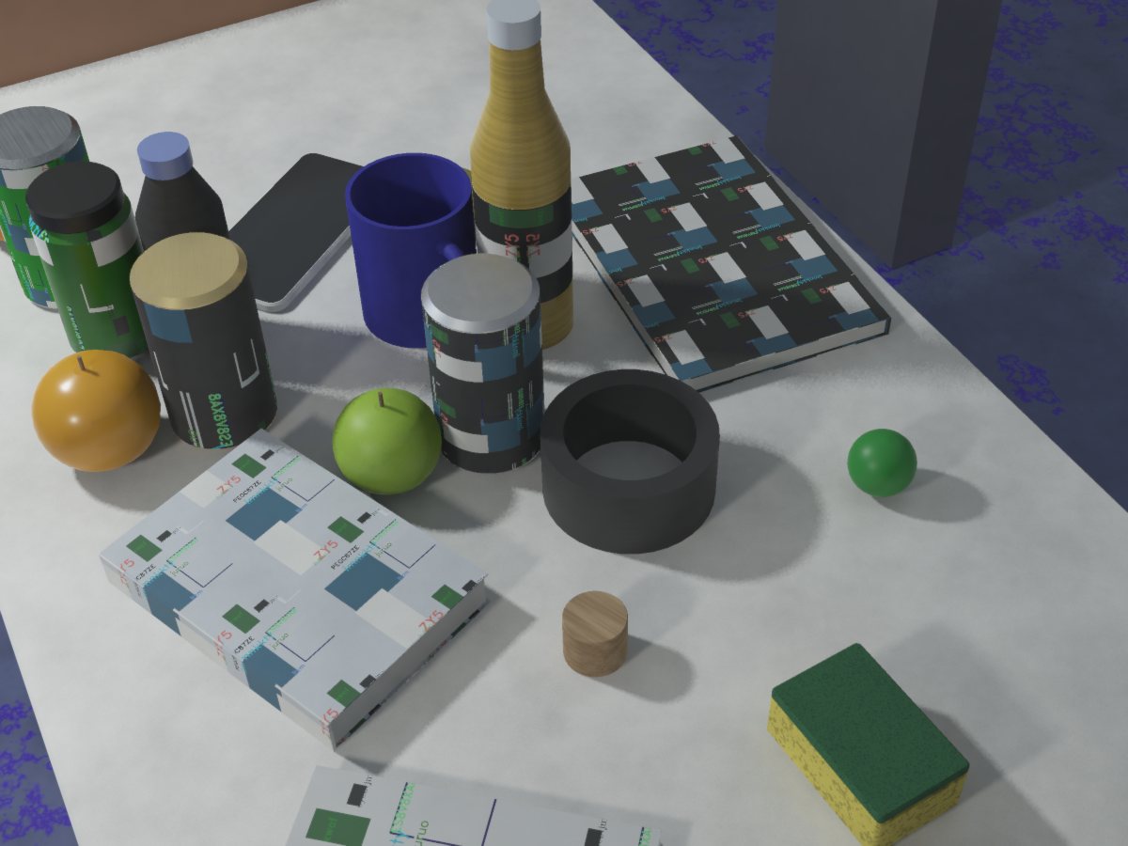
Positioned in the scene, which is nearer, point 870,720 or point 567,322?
point 870,720

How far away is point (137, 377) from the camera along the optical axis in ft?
2.96

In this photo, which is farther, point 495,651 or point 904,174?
point 904,174

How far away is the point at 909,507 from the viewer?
89.5cm

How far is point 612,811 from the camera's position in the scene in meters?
0.76

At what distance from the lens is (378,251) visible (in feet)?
3.10

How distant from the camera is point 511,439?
35.30 inches

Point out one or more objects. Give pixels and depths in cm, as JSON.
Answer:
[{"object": "phone", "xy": [295, 228], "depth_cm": 107.4}, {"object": "book", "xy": [718, 265], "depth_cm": 102.7}]

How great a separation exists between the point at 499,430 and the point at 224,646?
0.650 feet

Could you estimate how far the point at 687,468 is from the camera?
0.85 meters

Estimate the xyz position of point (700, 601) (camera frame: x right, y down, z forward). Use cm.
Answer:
(7.6, 9.8, 85.0)

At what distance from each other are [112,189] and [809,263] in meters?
0.45

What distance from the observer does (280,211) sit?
1088 millimetres

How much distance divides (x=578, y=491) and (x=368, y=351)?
217 mm

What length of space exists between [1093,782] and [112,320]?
63.0cm

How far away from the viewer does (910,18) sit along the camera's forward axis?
6.117 ft

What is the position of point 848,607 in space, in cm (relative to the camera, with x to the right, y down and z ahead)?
(15.6, 10.1, 84.5)
